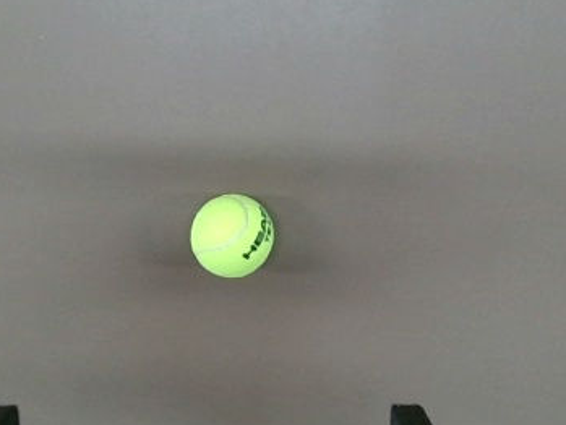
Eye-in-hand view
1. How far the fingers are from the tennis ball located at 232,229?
about 30.4 centimetres
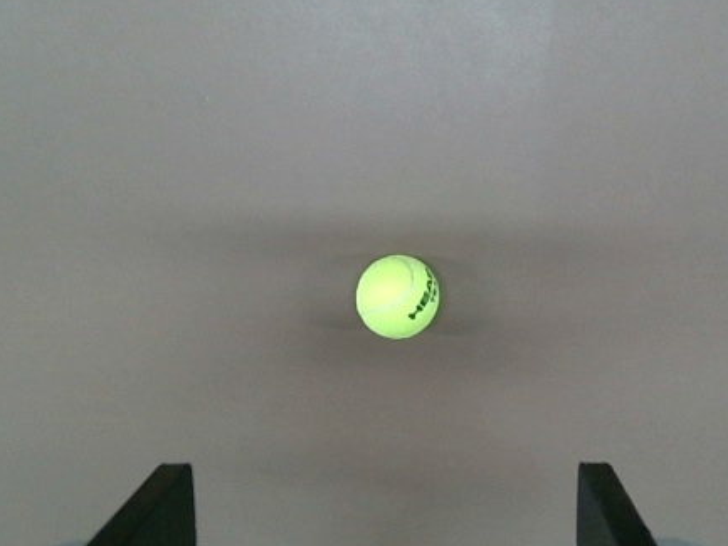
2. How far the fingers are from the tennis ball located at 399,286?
about 32.1 centimetres
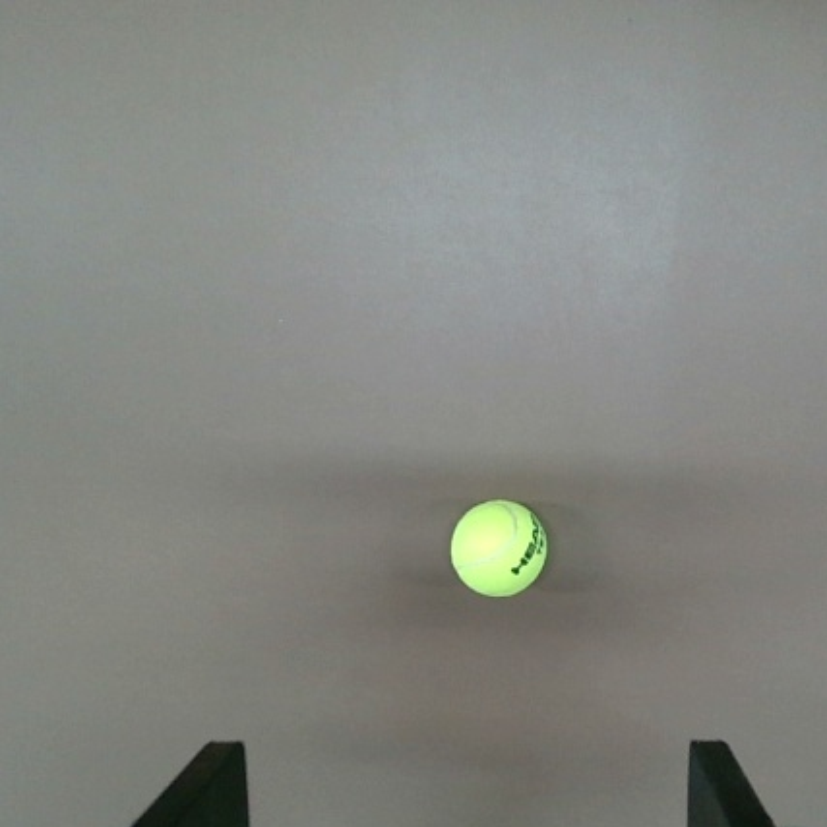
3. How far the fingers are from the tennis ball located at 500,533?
about 32.3 centimetres
